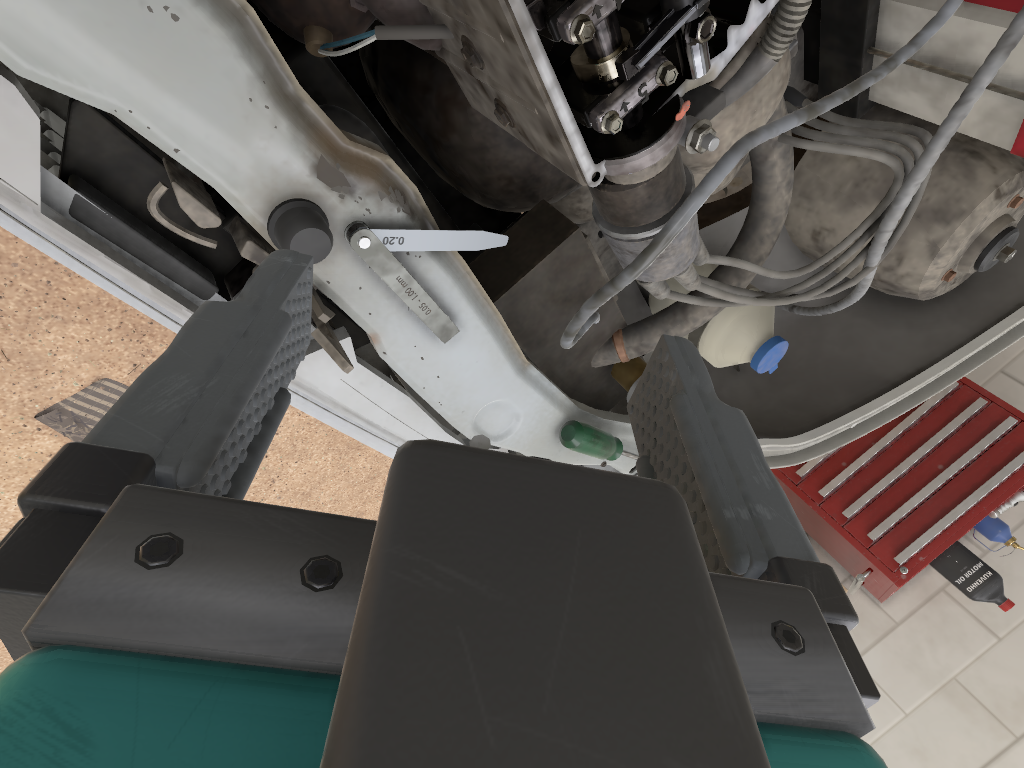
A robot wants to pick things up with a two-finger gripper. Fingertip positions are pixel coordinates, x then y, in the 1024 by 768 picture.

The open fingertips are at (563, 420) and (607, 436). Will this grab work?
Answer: Yes

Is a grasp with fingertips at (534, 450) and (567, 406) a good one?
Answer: No

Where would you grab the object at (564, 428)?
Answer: [[572, 452], [603, 412]]

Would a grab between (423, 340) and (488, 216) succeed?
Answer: Yes

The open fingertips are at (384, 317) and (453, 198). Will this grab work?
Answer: Yes

